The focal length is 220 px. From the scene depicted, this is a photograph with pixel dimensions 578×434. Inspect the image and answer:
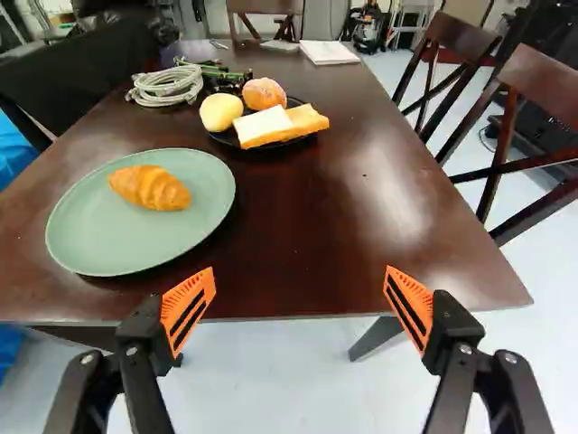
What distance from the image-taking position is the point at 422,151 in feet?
1.458

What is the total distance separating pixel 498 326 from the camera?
0.886m

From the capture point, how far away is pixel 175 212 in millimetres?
316

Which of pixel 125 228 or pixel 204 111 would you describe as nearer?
pixel 125 228

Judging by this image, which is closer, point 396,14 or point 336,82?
point 336,82

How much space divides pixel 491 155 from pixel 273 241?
2273 millimetres

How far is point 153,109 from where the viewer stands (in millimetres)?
526

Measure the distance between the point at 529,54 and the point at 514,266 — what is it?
1.023 metres

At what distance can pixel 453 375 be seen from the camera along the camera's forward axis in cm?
9.2

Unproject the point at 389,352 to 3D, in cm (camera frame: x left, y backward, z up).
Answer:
(-35.4, -82.1, -48.6)

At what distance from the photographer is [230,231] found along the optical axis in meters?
0.307

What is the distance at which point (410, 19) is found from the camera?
3.362 meters

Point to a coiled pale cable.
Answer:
[166,88]

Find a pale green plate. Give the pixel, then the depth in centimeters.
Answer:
(98, 236), 29.0 centimeters

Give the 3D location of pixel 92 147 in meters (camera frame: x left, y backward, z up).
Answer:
(0.413, -0.426, 0.157)

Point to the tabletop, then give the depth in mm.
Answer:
(334, 199), 353 mm

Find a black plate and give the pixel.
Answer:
[217, 137]

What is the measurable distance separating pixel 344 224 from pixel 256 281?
150 millimetres

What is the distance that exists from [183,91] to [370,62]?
349.0 cm

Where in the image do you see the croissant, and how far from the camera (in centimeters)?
(151, 188), 30.4 centimeters

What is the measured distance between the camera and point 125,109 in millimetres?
523
